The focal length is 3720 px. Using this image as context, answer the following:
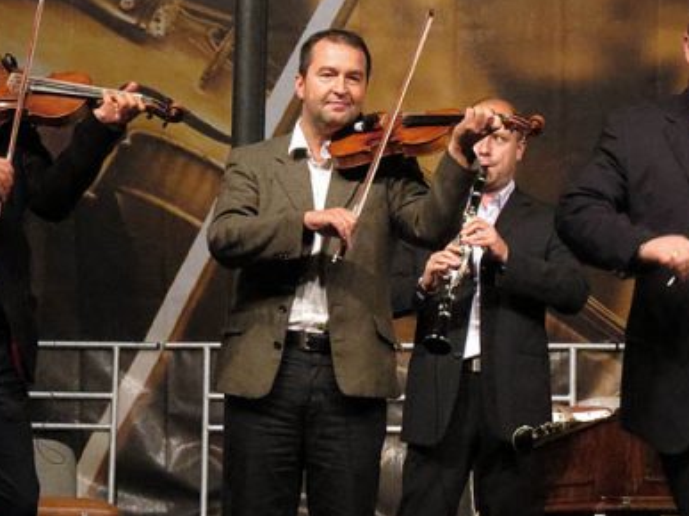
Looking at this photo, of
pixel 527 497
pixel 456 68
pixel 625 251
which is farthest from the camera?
pixel 456 68

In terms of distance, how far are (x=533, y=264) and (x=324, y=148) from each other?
1.15 m

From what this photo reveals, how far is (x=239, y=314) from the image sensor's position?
9349 mm

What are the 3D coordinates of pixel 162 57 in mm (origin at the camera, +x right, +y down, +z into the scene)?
(-687, -758, 14099)

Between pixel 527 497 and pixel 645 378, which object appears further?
pixel 527 497

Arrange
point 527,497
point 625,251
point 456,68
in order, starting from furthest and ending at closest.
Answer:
point 456,68
point 527,497
point 625,251

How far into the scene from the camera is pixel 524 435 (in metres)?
10.4

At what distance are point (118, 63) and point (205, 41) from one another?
34 cm

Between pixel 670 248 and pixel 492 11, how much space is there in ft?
20.8

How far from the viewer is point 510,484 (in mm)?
10489

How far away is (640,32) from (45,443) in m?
2.68

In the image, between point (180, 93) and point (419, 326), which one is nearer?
point (419, 326)

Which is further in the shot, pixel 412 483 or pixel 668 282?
pixel 412 483

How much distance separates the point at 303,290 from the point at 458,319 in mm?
1418

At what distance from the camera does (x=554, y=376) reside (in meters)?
13.9

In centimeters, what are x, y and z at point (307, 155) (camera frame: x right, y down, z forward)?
(-10, -26, 960)

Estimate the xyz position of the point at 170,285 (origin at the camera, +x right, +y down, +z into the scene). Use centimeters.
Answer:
(-66, 10, 1399)

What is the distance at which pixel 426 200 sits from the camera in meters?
9.19

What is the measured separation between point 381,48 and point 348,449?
4841 millimetres

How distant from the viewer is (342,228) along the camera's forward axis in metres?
8.88

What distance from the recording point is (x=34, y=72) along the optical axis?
45.9ft

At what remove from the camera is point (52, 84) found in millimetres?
9053

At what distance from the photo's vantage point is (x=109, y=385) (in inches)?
547
